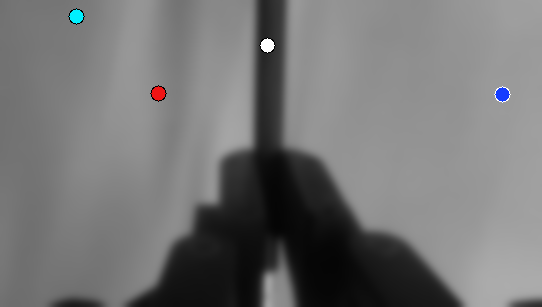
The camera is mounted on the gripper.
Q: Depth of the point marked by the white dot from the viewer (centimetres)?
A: 8.7 centimetres
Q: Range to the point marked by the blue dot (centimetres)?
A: 18.6 centimetres
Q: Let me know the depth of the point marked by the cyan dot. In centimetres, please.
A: 13.2 centimetres
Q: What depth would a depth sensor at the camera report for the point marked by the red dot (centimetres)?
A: 14.3 centimetres
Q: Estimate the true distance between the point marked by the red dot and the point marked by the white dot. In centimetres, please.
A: 7.0 centimetres
